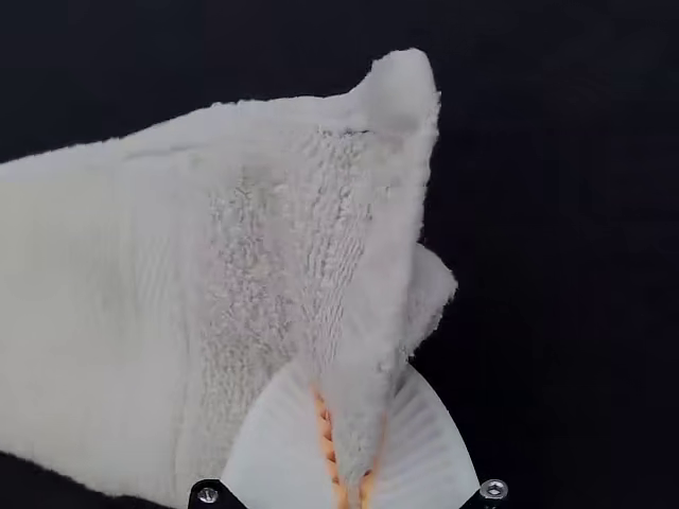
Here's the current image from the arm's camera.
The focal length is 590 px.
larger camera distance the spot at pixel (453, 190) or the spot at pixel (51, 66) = spot at pixel (51, 66)
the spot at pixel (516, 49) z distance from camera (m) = 0.172
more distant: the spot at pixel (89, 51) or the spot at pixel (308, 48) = spot at pixel (89, 51)
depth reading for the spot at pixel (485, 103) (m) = 0.172
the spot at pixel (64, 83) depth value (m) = 0.224
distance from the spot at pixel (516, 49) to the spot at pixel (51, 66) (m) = 0.208
